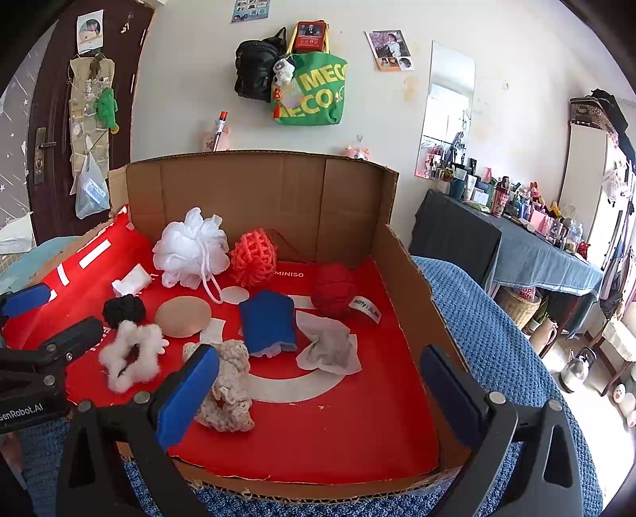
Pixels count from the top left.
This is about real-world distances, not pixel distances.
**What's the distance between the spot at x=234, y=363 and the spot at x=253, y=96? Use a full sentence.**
The actual distance between the spot at x=234, y=363 and the spot at x=253, y=96 is close to 120.8 centimetres.

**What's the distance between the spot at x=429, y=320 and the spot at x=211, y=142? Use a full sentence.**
The actual distance between the spot at x=429, y=320 and the spot at x=211, y=142 is close to 128.9 centimetres.

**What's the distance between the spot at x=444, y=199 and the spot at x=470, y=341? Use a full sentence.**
The actual distance between the spot at x=444, y=199 and the spot at x=470, y=341 is close to 102.7 centimetres.

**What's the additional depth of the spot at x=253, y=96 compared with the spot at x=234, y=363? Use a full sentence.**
The range offset of the spot at x=253, y=96 beyond the spot at x=234, y=363 is 74.7 centimetres.

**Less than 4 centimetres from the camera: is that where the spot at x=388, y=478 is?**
No

